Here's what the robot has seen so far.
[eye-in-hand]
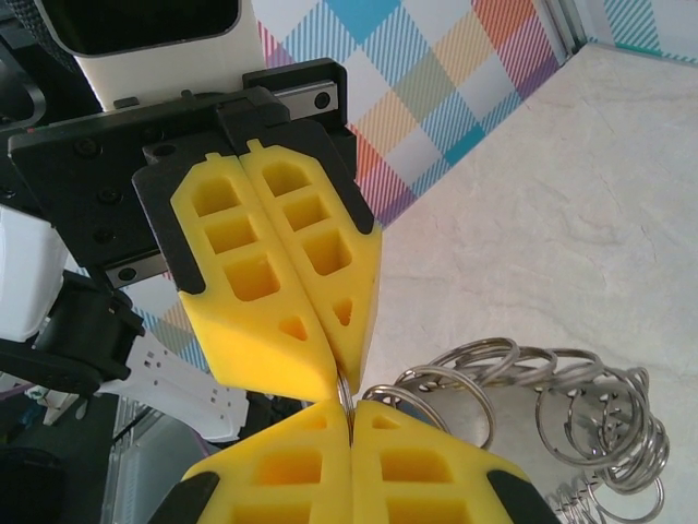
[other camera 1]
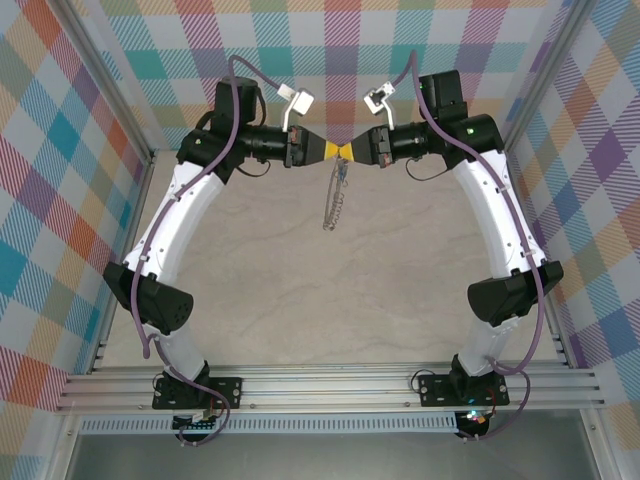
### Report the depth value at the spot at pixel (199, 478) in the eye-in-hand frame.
That's 63 millimetres.

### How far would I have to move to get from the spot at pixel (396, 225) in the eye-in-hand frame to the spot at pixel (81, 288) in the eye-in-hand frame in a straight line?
Looks like 516 millimetres.

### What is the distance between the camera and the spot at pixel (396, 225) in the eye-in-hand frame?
Looks like 775 millimetres.

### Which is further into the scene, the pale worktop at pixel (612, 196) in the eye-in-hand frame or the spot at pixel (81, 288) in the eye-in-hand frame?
The pale worktop at pixel (612, 196) in the eye-in-hand frame is more distant.

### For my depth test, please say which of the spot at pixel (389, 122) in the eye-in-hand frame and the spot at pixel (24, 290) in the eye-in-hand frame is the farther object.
The spot at pixel (389, 122) in the eye-in-hand frame is farther.

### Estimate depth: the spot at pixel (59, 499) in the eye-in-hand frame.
Estimated at 2556 millimetres.

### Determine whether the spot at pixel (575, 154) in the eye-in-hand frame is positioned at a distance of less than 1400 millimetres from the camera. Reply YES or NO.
YES

